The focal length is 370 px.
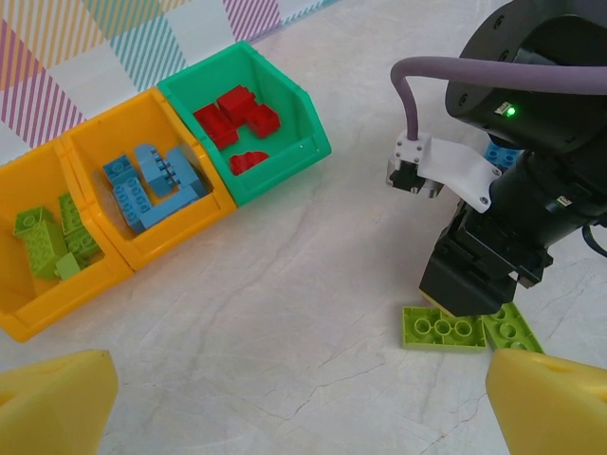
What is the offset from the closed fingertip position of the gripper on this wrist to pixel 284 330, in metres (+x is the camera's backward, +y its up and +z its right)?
(-0.250, -0.058, -0.014)

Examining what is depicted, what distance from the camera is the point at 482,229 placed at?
0.793 feet

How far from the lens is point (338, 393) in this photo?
309mm

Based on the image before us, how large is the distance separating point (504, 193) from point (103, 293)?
0.38 meters

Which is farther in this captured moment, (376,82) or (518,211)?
(376,82)

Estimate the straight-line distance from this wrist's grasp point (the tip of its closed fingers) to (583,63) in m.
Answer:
0.17

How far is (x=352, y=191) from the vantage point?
41.2 cm

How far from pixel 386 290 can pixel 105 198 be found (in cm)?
30.1

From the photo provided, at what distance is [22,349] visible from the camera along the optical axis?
370 millimetres

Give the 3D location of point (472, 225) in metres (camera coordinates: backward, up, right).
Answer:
(-0.243, 0.002, 0.114)

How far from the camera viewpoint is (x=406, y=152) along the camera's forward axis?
0.26 meters

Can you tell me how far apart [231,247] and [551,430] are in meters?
0.35

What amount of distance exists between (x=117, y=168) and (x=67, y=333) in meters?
0.20

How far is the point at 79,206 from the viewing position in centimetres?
35.1

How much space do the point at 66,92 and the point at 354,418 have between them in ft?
1.81

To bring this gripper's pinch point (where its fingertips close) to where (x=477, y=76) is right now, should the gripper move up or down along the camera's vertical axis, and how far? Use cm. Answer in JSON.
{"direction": "up", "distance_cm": 9.4}

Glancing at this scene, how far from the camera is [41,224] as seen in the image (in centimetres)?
40.5

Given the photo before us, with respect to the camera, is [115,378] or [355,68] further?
[355,68]

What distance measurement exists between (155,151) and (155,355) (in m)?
0.24

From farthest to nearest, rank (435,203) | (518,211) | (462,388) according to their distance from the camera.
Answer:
(435,203) > (462,388) > (518,211)

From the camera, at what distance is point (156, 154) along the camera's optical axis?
44.2cm

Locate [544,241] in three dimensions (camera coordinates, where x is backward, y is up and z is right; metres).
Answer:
(-0.238, -0.008, 0.159)

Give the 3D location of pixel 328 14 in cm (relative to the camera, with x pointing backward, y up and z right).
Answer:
(-59.5, 34.5, 4.9)

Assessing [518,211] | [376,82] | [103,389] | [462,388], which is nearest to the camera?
[103,389]

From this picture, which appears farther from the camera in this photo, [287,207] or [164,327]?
[287,207]

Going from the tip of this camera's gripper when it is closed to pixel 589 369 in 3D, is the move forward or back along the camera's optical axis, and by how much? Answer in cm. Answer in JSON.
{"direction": "back", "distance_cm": 1.7}

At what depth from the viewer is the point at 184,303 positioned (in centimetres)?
37.1
